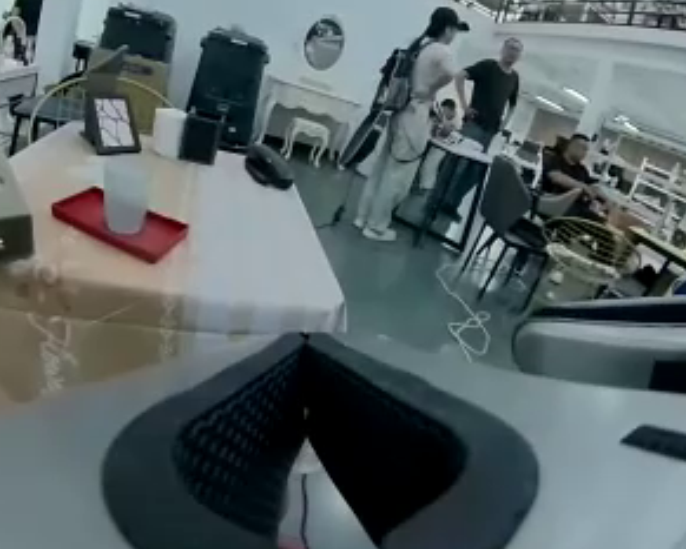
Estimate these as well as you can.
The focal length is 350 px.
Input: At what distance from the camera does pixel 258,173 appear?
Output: 777 mm
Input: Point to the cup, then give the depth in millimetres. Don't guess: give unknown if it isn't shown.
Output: 126,194, 415 mm
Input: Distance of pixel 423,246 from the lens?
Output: 2275 mm
